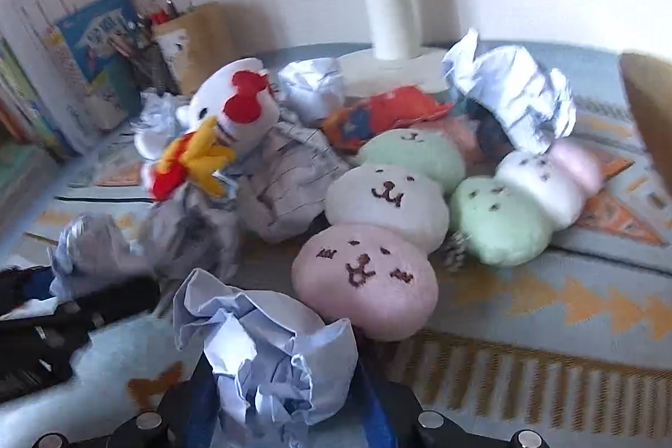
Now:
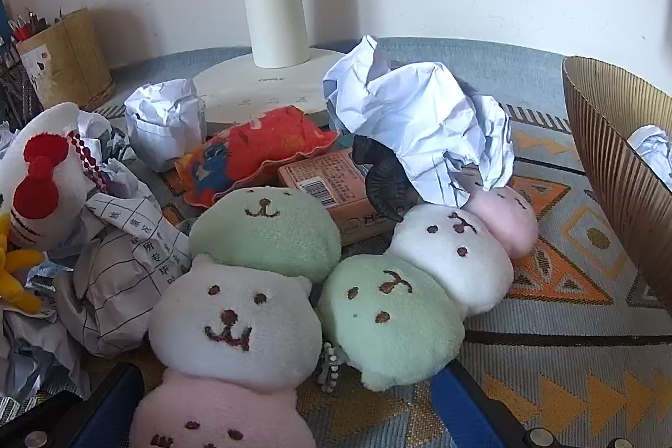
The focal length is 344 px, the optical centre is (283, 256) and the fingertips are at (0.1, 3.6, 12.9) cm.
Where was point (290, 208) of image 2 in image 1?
[426, 138]
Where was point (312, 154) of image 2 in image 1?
[434, 118]
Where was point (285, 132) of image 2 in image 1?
[412, 101]
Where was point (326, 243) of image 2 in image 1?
[452, 163]
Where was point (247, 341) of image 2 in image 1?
[399, 201]
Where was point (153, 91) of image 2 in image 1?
[306, 65]
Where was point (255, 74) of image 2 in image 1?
[377, 64]
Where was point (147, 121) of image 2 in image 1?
[301, 88]
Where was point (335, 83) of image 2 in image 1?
[451, 63]
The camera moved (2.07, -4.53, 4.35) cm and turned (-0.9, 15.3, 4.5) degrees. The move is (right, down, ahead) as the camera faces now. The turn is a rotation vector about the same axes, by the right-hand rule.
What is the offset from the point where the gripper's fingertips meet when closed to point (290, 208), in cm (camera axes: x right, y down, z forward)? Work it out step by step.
Same point in image 1: (426, 138)
Lens distortion: too large to triangulate
Depth by eye: about 11.1 cm
Right of the camera = (x - centre x) * depth / focal length = (290 - 283) * 11.1 / 344 = 0.2 cm
Down from the camera = (y - centre y) * depth / focal length = (208 - 256) * 11.1 / 344 = -1.5 cm
From the fingertips = (right, down, depth) - fingertips = (0.2, -1.5, 11.1) - (0.1, 3.6, 12.9) = (0.1, -5.1, -1.8) cm
Is that point where the fingertips would close? no
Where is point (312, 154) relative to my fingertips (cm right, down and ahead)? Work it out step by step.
Same point in image 1: (434, 118)
Lens distortion: too large to triangulate
Depth by eye: about 16.0 cm
Right of the camera: about 1.4 cm
Down from the camera: about -4.9 cm
From the fingertips = (right, down, depth) - fingertips = (1.4, -4.9, 16.0) - (0.1, 3.6, 12.9) = (1.3, -8.5, 3.1) cm
Is that point where the fingertips would close? no
